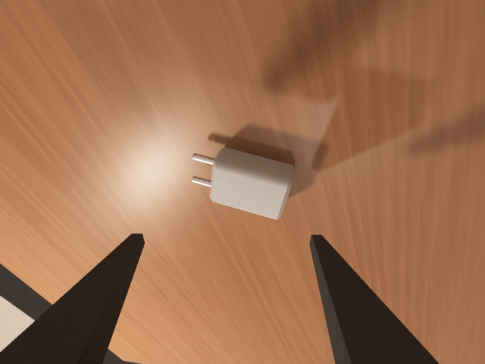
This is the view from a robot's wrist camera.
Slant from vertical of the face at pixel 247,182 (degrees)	90°
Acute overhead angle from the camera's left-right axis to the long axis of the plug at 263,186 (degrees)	8°
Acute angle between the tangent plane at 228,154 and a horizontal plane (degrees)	90°
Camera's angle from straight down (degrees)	42°
